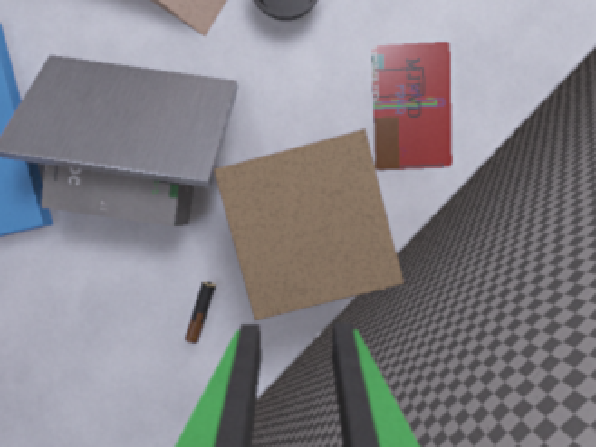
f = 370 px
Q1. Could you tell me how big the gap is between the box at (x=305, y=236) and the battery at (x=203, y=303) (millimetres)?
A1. 32

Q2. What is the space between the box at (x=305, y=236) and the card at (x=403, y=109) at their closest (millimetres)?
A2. 13

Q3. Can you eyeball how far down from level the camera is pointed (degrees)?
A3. 88

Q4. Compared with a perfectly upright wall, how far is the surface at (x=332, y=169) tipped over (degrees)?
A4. 90

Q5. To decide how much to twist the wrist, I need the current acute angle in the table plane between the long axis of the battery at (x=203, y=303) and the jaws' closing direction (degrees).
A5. 72

